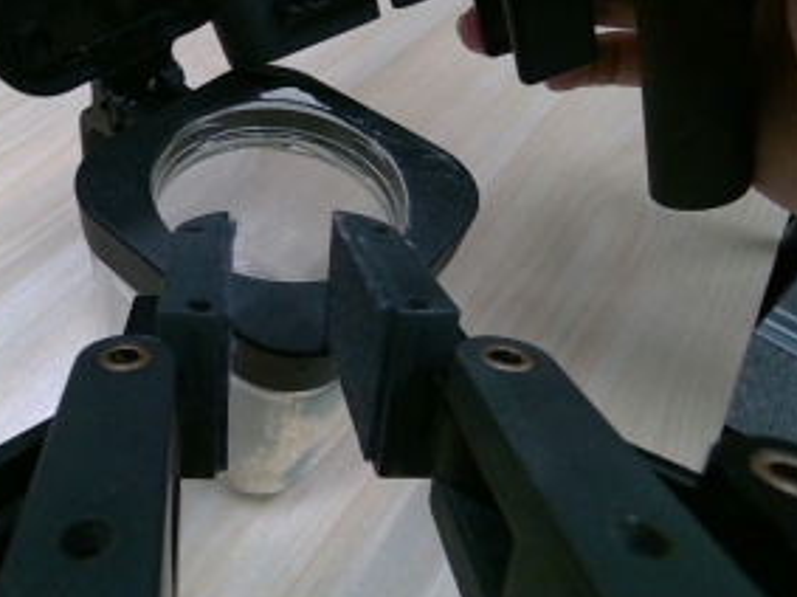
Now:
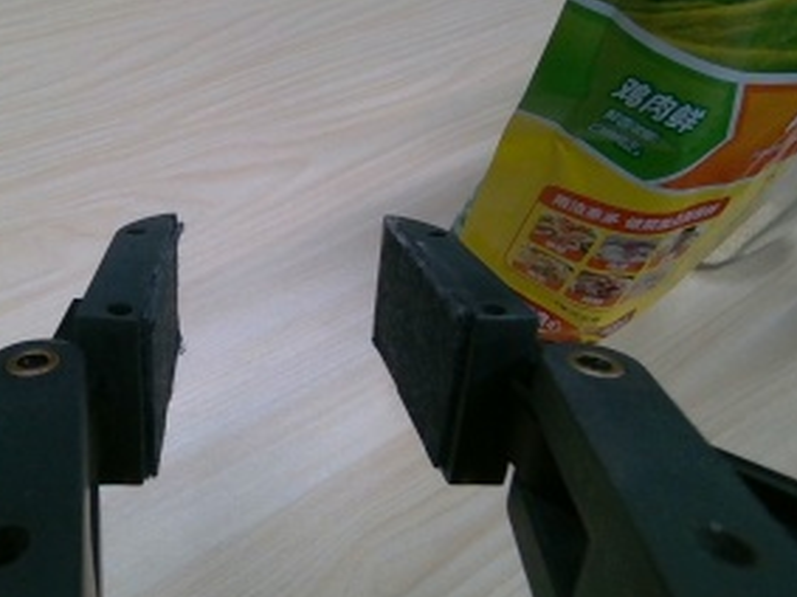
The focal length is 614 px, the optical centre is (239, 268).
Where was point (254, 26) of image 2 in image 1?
out of view
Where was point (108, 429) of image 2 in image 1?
on the gripper
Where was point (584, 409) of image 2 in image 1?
on the gripper
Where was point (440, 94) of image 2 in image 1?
out of view
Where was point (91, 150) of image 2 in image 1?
out of view
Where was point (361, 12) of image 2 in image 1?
out of view
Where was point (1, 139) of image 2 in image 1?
out of view
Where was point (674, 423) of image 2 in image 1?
on the gripper
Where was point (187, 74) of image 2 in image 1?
out of view
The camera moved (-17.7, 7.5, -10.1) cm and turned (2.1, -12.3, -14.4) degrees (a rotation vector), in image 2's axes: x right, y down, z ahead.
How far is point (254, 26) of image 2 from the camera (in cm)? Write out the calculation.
Match in image 1: out of view, so can't triangulate
Depth ≈ 37.7 cm
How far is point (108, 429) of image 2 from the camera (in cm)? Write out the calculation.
Match in image 1: it moves with the camera, so can't triangulate
Depth ≈ 8.2 cm
